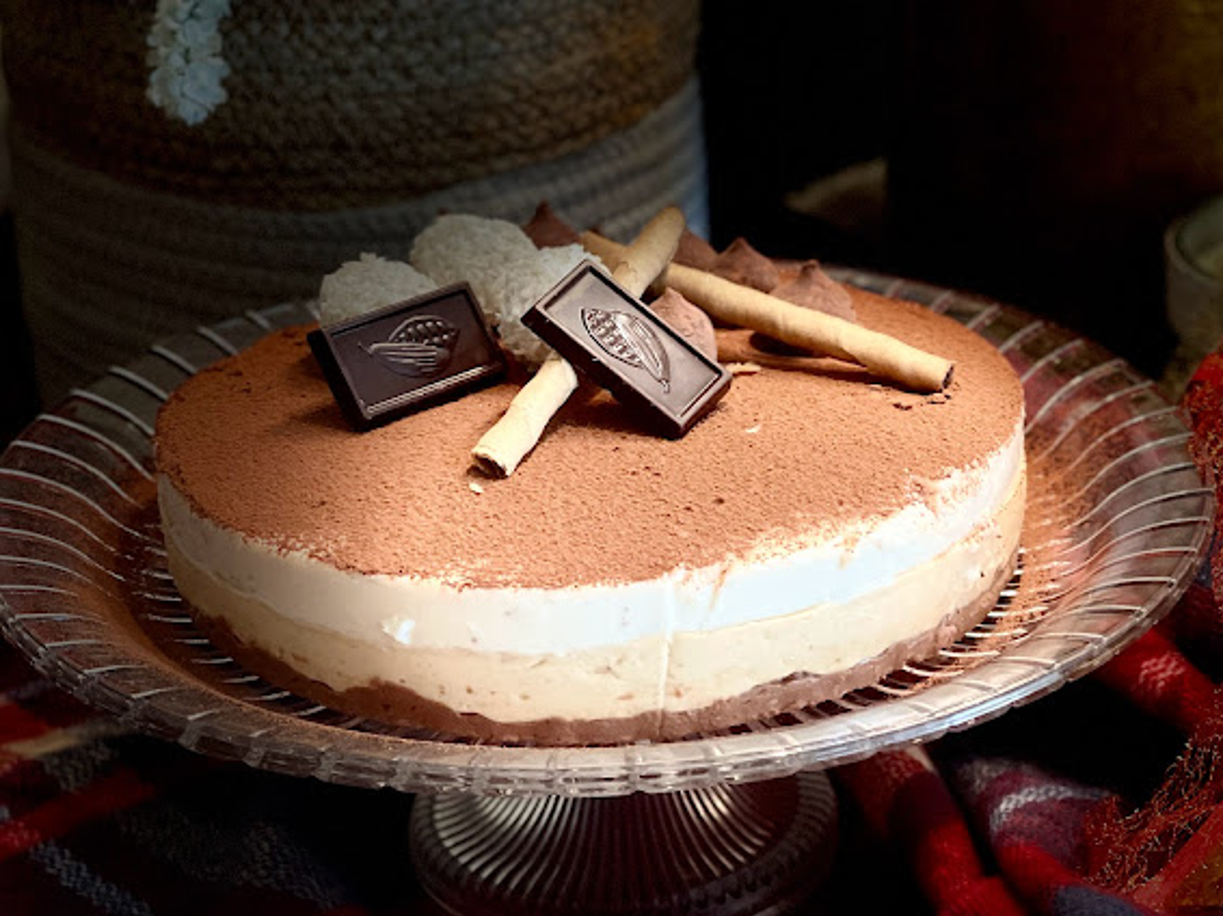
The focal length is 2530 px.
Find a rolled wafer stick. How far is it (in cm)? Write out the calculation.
Location: (798, 322)
Opposite edges: (582, 240), (949, 379)
Apparent size = √((949 − 582)² + (379 − 240)²) = 392 px
Real size ≈ 11.1 cm
Depth = focal length × real size / apparent size = 2530 × 11.1 / 392 = 71.6 cm
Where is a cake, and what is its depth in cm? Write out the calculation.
Location: (597, 541)
Opposite edges: (169, 560), (1018, 521)
Apparent size = √((1018 − 169)² + (560 − 521)²) = 850 px
Real size ≈ 21.7 cm
Depth = focal length × real size / apparent size = 2530 × 21.7 / 850 = 64.6 cm
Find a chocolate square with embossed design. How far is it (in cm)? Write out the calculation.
Location: (627, 351)
Opposite edges: (549, 292), (709, 409)
Apparent size = √((709 − 549)² + (409 − 292)²) = 198 px
Real size ≈ 5.2 cm
Depth = focal length × real size / apparent size = 2530 × 5.2 / 198 = 66.4 cm
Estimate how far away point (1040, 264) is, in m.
0.882
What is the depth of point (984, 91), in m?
0.860
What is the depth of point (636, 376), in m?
0.666
